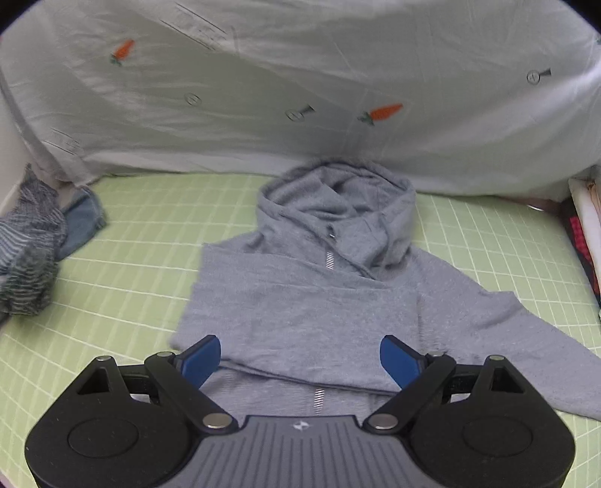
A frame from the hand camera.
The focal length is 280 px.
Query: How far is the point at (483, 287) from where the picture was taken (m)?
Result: 0.353 meters
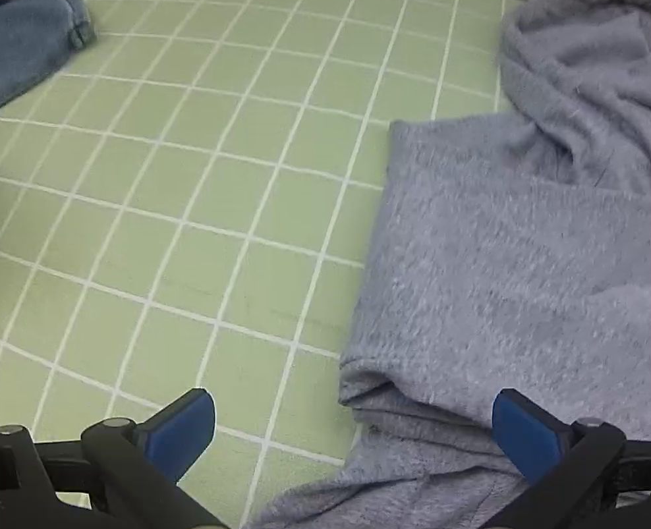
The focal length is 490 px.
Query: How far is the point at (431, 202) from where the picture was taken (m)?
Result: 0.245 meters
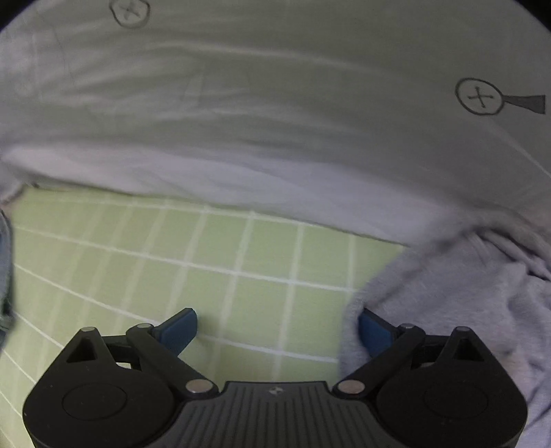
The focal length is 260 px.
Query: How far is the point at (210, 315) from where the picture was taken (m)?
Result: 0.158 meters
